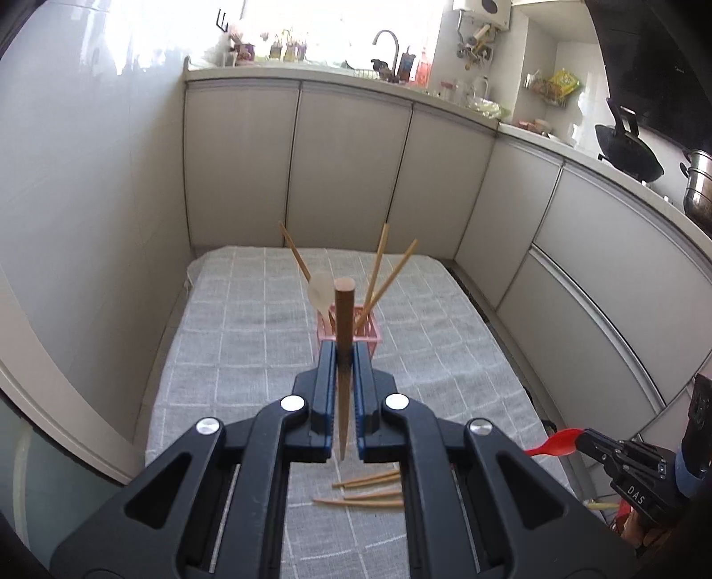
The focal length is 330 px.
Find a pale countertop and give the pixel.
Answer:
(445, 95)

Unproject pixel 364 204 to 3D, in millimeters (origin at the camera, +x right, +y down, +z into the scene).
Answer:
(79, -275, 985)

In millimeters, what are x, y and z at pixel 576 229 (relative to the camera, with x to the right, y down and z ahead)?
(683, -147, 576)

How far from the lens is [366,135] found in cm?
82.9

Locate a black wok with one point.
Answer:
(628, 148)

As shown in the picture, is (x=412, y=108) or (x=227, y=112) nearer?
(x=227, y=112)

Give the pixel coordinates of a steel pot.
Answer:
(699, 187)

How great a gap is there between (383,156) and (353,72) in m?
0.539

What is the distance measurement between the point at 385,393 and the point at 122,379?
64.9 centimetres

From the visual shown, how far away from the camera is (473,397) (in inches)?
14.33

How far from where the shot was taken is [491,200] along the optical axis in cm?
95.4

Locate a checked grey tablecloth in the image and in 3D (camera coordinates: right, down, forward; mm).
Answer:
[249,338], at (-143, 90, 400)

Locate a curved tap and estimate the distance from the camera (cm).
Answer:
(397, 49), 91.8 cm

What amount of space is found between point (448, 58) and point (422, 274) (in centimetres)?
133.4

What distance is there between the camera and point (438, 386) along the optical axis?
0.376 metres

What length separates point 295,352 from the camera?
0.398 meters

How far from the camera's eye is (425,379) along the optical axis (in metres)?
0.384

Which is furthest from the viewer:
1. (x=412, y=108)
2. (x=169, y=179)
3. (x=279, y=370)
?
(x=412, y=108)

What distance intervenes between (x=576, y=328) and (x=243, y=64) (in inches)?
63.62

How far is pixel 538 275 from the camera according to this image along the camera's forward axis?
0.736 meters

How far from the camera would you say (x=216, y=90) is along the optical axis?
0.642 meters

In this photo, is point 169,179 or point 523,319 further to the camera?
point 523,319
